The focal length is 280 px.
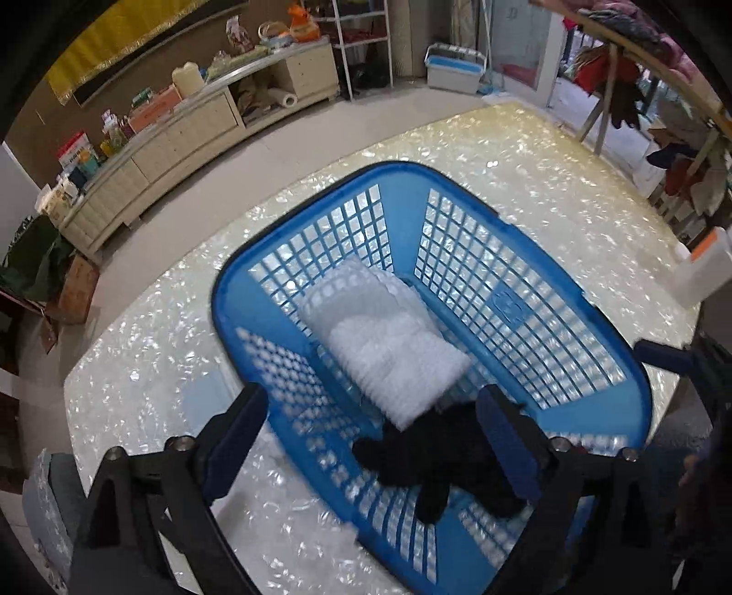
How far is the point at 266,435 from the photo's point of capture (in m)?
0.238

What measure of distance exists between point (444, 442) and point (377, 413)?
7.9cm

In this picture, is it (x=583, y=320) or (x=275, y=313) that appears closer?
(x=583, y=320)

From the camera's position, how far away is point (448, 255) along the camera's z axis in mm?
217

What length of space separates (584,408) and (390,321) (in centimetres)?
17.0

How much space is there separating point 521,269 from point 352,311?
124 mm

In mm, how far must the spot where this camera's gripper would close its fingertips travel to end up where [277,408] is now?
48

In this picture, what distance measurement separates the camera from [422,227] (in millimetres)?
215

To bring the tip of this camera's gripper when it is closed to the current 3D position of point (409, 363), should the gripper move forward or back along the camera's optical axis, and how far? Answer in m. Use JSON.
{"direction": "forward", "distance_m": 0.063}

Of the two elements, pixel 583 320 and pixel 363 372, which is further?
pixel 363 372

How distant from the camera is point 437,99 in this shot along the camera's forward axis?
1226 mm

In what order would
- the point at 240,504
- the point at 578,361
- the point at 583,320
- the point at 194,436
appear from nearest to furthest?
1. the point at 583,320
2. the point at 578,361
3. the point at 240,504
4. the point at 194,436

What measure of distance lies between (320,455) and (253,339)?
79 millimetres

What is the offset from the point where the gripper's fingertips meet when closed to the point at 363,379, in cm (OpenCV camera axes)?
(-0.4, 1.5, 5.7)

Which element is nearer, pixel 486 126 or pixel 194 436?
pixel 194 436

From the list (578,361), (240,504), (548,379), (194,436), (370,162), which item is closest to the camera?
(578,361)

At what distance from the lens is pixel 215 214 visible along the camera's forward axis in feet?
3.221

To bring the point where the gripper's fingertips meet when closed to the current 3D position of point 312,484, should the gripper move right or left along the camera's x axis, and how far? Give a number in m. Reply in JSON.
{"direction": "left", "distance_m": 0.025}

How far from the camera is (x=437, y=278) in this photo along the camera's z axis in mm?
251

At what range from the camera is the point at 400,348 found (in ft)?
0.654

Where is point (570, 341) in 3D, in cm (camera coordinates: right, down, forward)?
(13.2, 2.3, 14.9)

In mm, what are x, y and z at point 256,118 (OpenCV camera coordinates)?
(-588, -979, 1133)

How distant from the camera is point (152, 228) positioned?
1.016 m

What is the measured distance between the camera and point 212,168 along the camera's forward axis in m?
1.125

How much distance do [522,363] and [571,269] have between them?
169 mm

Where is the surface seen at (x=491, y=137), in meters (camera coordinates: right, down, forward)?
(0.211, -0.295, 0.391)

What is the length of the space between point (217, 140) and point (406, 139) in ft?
3.898
